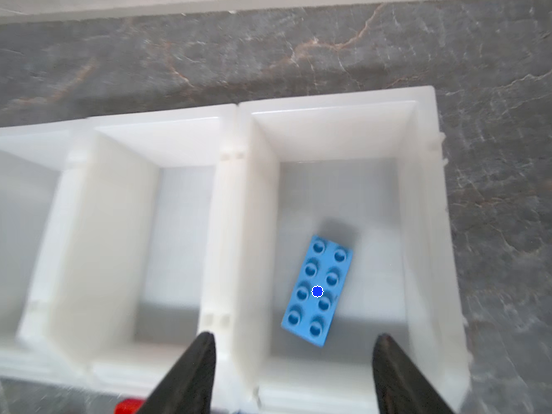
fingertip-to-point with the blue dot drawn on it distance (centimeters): 10.4
